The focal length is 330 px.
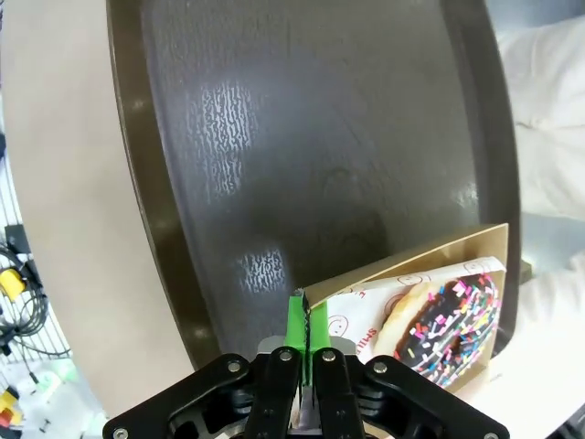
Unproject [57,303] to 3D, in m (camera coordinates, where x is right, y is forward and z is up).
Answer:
(-0.374, 0.420, -0.121)

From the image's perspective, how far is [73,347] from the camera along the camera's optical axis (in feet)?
1.442

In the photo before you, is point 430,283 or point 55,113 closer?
point 430,283

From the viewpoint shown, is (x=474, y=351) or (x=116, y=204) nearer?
(x=474, y=351)

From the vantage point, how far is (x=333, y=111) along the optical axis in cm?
24.2

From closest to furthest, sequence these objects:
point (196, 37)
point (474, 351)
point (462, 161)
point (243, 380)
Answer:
point (243, 380) < point (474, 351) < point (196, 37) < point (462, 161)

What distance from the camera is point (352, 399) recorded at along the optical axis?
0.263 ft

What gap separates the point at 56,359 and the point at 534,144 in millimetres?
1034

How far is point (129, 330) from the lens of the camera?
45.1cm

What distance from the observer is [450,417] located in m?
0.071

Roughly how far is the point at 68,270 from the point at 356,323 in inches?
17.93

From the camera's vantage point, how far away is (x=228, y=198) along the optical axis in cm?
23.5

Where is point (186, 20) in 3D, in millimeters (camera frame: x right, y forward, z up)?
(-78, 200, 150)

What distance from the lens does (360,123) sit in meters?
0.248

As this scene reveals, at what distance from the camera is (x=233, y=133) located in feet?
0.745

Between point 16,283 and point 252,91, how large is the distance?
0.634 meters

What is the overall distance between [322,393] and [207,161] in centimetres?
18.3

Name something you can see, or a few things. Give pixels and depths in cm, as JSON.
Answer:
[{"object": "serving tray", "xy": [320, 137], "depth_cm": 24.3}, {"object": "sprinkle donut", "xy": [447, 320], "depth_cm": 16.0}]
